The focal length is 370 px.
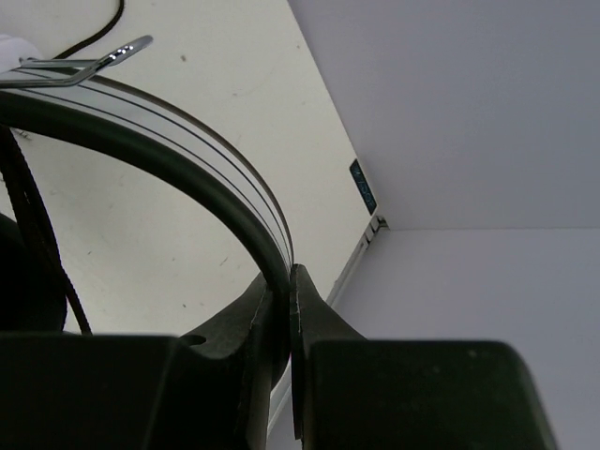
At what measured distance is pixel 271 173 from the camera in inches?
19.50

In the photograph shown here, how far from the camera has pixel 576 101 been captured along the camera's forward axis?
439 mm

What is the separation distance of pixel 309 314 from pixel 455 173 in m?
0.567

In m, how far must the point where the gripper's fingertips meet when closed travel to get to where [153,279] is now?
0.262

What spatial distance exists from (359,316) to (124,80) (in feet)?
1.550

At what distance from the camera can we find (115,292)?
340 millimetres

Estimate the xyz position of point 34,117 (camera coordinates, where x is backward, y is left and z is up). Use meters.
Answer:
(-0.086, 0.063, 0.027)

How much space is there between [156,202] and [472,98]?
16.91 inches

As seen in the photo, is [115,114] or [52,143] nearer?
[115,114]

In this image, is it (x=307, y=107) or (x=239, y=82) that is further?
(x=307, y=107)

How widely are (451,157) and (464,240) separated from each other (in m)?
0.153

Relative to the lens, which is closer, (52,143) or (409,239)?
(52,143)

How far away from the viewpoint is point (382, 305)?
61.0cm

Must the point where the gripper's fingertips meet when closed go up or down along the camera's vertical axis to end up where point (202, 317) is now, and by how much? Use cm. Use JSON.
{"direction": "down", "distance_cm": 8.1}

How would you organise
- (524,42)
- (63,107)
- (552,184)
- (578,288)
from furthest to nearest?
1. (552,184)
2. (578,288)
3. (524,42)
4. (63,107)

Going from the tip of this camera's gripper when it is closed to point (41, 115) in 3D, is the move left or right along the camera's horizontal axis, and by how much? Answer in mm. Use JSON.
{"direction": "left", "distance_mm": 55}

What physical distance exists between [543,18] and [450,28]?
98 millimetres

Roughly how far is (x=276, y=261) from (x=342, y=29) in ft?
1.676

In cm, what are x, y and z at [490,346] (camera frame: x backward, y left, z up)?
(-3.6, -1.9, -1.2)

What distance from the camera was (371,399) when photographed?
0.031 metres

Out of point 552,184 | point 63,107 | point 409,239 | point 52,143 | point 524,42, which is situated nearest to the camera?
point 63,107

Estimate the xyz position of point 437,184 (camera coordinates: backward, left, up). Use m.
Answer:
(-0.620, -0.232, 0.079)

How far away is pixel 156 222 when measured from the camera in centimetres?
37.1

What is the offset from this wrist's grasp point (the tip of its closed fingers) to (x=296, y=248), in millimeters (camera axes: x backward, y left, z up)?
(-381, -1, -10)

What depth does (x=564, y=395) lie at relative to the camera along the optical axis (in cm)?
40.4

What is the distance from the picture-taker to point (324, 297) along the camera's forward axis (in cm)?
58.1

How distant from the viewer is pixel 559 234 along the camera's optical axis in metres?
0.555
